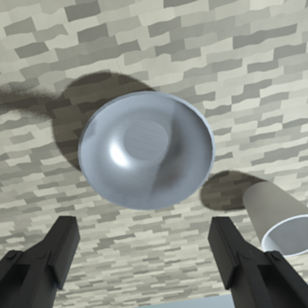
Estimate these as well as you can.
the cup forward distance from tips along the tool axis ... 100 millimeters.
the cup lateral offset from the gripper axis ... 175 millimeters right.
